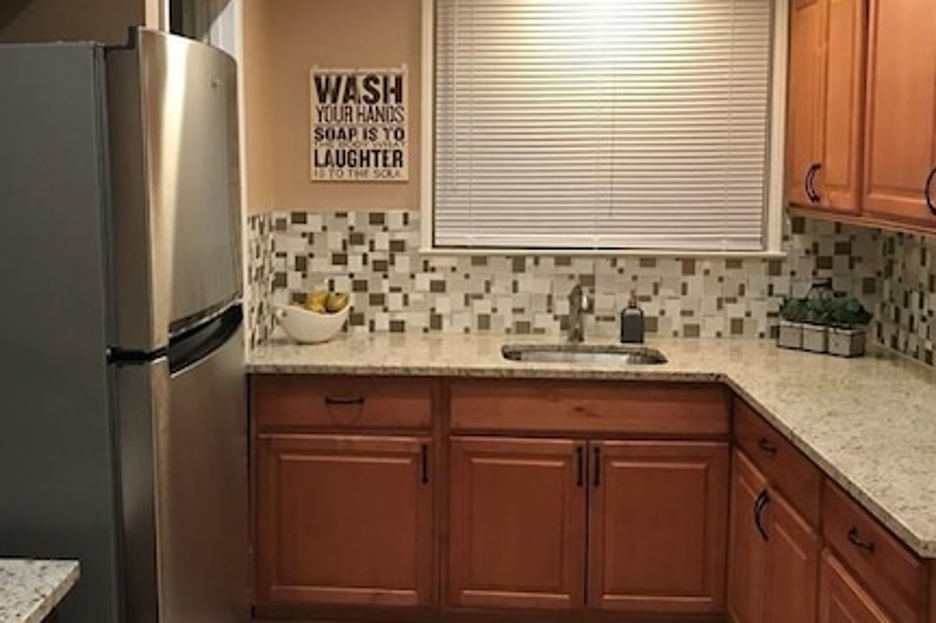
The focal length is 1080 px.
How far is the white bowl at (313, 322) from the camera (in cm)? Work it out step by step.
Endpoints: (277, 313), (348, 316)
Physical span ≈ 24.9 cm
Span in the image = √((348 - 277)² + (316 - 313)²) = 71 px
Distance = focal length · physical span / span in the image = 1080 · 24.9 / 71 = 378.8 cm
